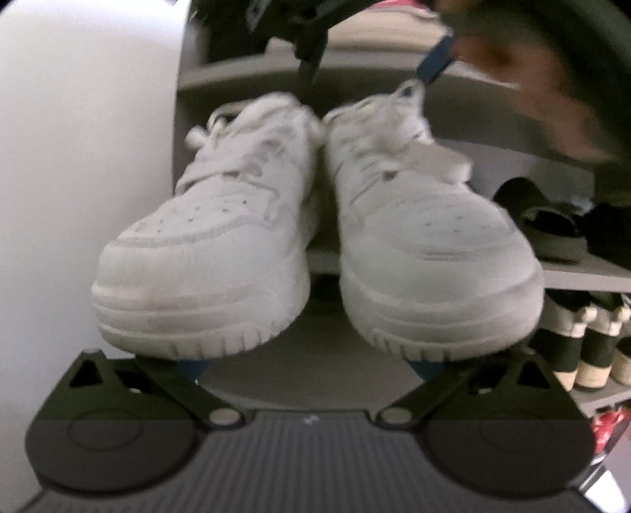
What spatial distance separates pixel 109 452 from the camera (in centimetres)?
3.9

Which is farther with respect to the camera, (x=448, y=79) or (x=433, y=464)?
(x=448, y=79)

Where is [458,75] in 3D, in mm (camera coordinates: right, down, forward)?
(178, -232, 275)

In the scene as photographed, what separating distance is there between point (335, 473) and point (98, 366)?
7.7cm

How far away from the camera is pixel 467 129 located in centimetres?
44.4

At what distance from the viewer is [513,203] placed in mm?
371

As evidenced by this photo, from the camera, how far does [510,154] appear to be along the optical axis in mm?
530

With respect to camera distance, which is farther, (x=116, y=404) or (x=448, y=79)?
(x=448, y=79)

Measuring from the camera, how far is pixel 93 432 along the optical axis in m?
0.043

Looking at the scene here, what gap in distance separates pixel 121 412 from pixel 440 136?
0.641 m

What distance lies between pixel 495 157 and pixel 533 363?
64.2 cm

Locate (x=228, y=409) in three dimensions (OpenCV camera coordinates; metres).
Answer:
(-0.022, 0.036, 0.063)

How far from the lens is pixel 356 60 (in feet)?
1.007

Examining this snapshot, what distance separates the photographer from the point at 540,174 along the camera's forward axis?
20.69 inches

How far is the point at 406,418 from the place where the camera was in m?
0.060

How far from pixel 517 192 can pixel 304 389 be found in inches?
19.80

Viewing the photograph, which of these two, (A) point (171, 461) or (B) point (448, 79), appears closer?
(A) point (171, 461)

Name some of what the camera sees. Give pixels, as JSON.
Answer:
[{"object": "grey shelf", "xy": [572, 272]}, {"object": "white wall", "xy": [79, 158]}]
